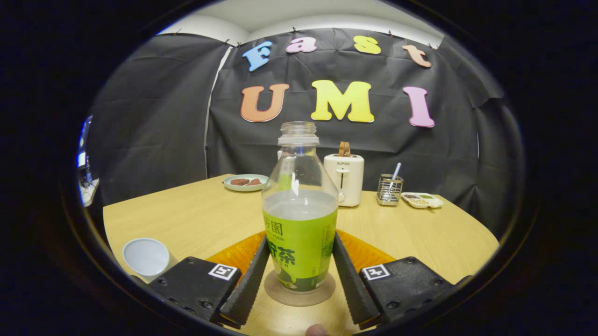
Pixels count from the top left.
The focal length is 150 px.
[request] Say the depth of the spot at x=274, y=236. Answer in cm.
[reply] 10.7 cm.
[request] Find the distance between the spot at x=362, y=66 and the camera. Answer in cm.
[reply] 58.5 cm.
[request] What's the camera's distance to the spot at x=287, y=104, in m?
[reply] 0.733 m.
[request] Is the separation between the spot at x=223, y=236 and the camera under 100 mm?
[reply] Nope.
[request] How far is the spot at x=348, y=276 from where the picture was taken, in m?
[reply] 0.071 m.
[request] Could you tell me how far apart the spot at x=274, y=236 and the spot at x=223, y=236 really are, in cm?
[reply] 22.6 cm.
